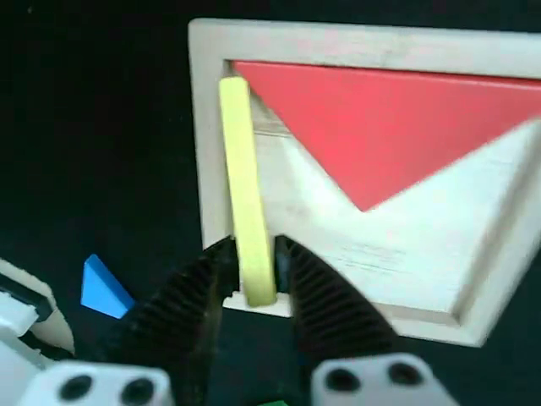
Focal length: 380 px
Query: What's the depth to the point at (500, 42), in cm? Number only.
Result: 11.2
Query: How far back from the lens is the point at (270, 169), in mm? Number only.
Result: 146
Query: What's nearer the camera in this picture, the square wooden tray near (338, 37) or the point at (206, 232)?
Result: square wooden tray near (338, 37)
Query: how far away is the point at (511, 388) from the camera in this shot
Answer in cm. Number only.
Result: 18.9
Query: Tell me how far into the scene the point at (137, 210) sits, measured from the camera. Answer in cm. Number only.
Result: 16.7
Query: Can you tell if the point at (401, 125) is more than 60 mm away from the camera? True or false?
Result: True.
